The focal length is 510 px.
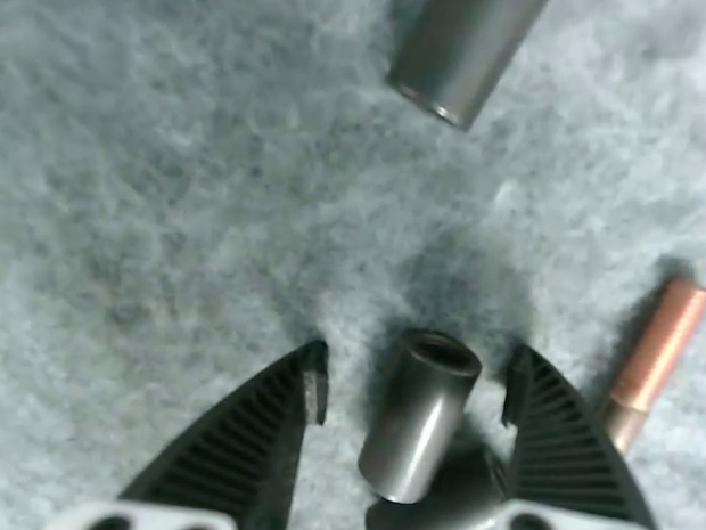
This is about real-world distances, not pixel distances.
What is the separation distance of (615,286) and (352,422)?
0.067 metres

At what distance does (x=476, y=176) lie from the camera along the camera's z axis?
10.1 centimetres

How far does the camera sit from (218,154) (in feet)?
0.336

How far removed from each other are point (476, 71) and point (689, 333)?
0.228ft

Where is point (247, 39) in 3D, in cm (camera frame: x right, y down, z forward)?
(-1.9, -4.1, 9.4)

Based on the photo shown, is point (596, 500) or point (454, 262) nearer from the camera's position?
point (596, 500)

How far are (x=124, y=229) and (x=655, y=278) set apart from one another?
111 millimetres

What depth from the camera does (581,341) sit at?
0.112 metres

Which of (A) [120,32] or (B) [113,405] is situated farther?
(B) [113,405]

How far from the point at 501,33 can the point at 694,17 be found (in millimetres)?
37

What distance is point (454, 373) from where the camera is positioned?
10.2 centimetres

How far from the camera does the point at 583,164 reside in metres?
0.099

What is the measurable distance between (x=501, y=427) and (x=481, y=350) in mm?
22

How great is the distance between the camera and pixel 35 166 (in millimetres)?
105

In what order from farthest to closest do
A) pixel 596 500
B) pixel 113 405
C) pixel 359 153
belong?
pixel 113 405
pixel 359 153
pixel 596 500

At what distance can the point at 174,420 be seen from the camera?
12.7 centimetres

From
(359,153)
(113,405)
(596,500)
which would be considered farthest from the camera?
(113,405)

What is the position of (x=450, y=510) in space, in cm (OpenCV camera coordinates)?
(2.2, 5.6, 11.8)

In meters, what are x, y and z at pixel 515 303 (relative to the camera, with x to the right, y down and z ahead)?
(0.035, 0.008, 0.110)

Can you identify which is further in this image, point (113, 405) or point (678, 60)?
point (113, 405)

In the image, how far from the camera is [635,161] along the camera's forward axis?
9.8 cm

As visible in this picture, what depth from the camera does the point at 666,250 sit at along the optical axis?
10.4 cm

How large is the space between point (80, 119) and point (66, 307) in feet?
0.138
